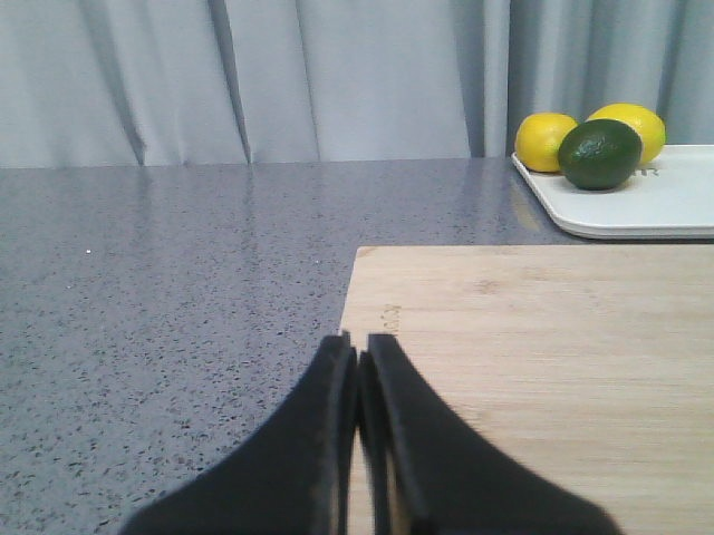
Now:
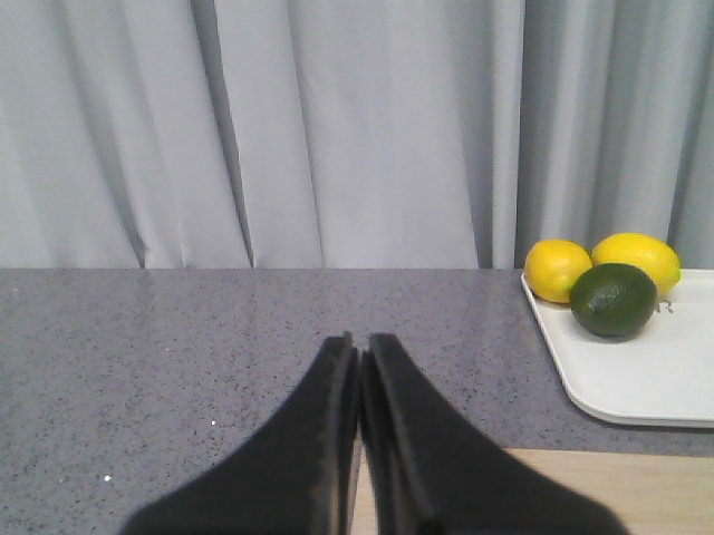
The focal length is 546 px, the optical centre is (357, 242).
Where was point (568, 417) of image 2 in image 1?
[556, 237]
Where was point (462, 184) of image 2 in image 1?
[453, 69]
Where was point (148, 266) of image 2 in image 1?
[147, 164]
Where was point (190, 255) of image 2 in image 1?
[187, 152]
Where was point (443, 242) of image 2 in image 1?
[436, 132]
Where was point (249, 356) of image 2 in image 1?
[248, 215]
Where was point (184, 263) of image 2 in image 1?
[182, 159]
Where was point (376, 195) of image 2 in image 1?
[369, 85]
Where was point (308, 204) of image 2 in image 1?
[302, 95]
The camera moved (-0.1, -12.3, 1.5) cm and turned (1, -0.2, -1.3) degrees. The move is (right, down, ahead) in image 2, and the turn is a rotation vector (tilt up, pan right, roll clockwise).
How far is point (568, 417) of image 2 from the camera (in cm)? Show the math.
Match in image 1: (556, 237)
Lens distortion: small
Without the rotation = (556, 237) rotated by (-1, 0.2, 1.3) degrees = (558, 251)
Disparity in y = 251 - 417 = -166 px
Pixels from centre = 251 - 242 = 9 px
Depth = (focal length × move down - pixels from centre × move ahead) / disparity = (546 × (-12.3) - 9 × 1.5) / (-166) = (-6715.8 - 13.5) / (-166) = -6729.3 / (-166) = 40.5 cm
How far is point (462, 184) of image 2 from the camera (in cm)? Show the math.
Match in image 1: (453, 69)
Lens distortion: small
Without the rotation = (453, 69) rotated by (-1, 0.2, 1.3) degrees = (458, 82)
Disparity in y = 82 - 184 = -102 px
Pixels from centre = 82 - 242 = -160 px
Depth = (focal length × move down - pixels from centre × move ahead) / disparity = (546 × (-12.3) - (-160) × 1.5) / (-102) = (-6715.8 - (-240)) / (-102) = -6475.8 / (-102) = 63.5 cm
